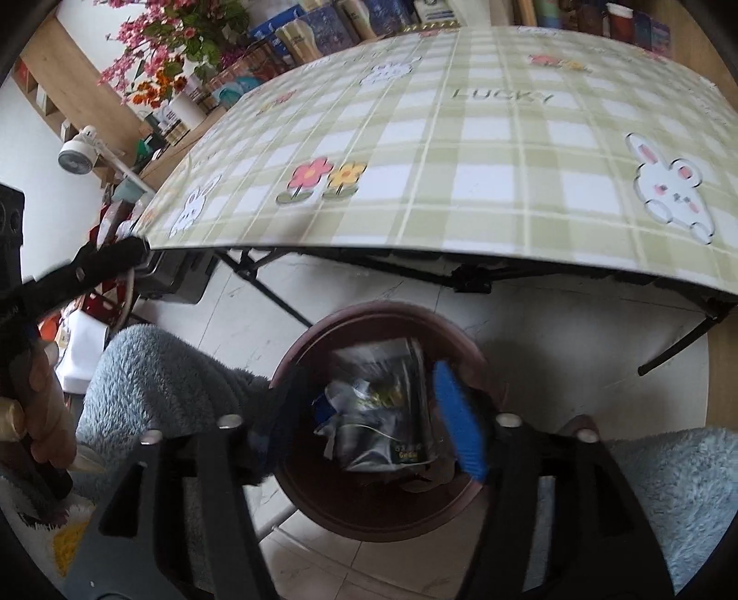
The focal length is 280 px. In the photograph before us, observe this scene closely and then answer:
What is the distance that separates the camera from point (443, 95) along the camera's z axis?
0.681ft

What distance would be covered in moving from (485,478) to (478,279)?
0.278 meters

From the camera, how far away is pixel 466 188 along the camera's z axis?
147 mm

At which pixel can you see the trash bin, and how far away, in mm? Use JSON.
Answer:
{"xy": [351, 328], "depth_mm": 334}

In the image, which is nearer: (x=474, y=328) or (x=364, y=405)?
(x=364, y=405)

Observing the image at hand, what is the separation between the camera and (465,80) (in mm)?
212

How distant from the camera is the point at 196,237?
0.249 m

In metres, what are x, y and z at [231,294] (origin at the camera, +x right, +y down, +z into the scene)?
(-0.508, -0.006, 0.957)

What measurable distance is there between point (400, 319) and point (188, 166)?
0.493 meters

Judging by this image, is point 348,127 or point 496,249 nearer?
point 496,249

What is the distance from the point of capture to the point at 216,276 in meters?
1.051

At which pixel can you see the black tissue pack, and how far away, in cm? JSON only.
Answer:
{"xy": [392, 411], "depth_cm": 29.3}

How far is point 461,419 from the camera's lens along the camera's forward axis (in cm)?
8.3

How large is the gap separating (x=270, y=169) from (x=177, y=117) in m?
1.263

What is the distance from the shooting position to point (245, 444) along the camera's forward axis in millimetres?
72

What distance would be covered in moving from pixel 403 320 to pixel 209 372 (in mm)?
269

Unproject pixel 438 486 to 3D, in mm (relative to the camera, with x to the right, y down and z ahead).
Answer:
(93, 257, 312)

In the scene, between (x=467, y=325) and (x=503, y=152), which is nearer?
(x=503, y=152)

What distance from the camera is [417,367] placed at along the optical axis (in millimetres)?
317
